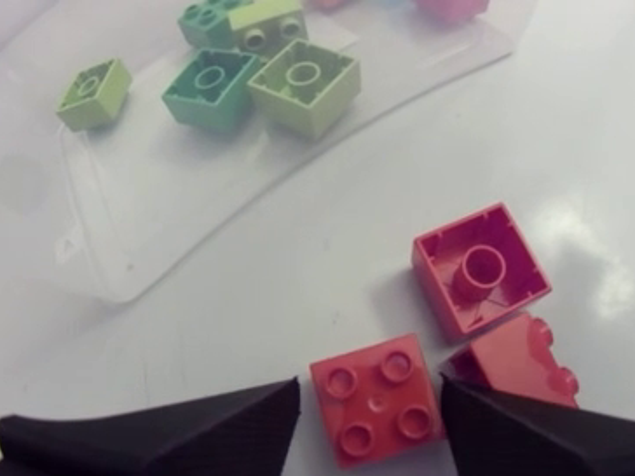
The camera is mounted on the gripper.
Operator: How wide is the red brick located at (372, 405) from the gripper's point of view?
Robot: roughly 3.1 centimeters
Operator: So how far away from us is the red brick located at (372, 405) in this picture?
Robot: 10.3 centimeters.
